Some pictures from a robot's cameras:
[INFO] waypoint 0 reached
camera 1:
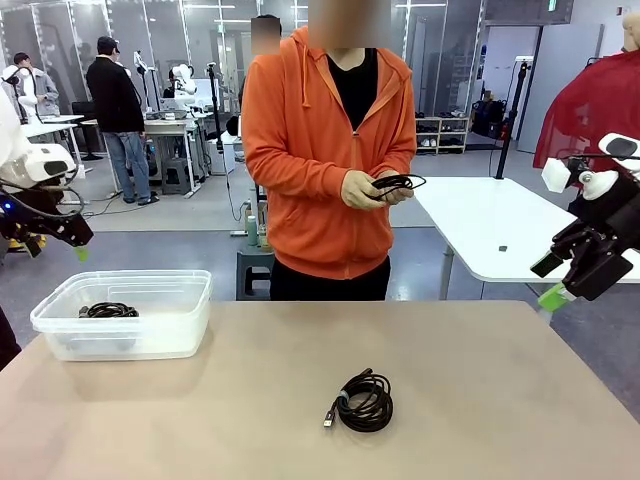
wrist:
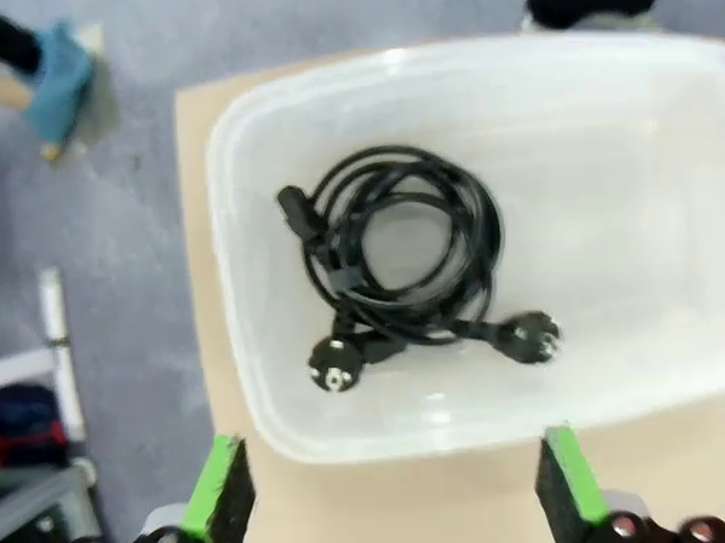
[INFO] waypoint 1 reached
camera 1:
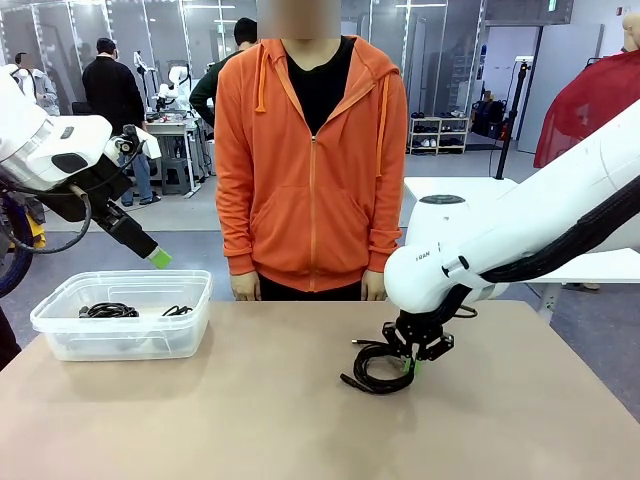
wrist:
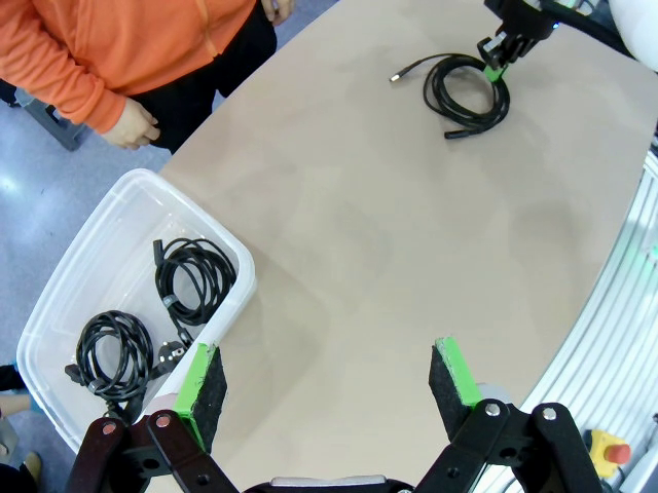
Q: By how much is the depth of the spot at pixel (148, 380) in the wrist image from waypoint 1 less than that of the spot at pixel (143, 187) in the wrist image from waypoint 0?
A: 35.3 inches.
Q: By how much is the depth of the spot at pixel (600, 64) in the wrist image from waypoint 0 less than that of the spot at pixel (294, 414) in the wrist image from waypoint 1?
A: 6.5 inches.
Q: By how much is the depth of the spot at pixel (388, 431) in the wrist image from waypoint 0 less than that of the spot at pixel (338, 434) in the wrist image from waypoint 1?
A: 5.7 inches.
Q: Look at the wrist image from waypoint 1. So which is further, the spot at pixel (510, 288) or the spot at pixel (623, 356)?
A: The spot at pixel (623, 356).
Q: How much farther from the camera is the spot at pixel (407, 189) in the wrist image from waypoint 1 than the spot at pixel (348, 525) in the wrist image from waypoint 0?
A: 3.7 inches.
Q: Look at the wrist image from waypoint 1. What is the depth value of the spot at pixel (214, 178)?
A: 19.9 inches.
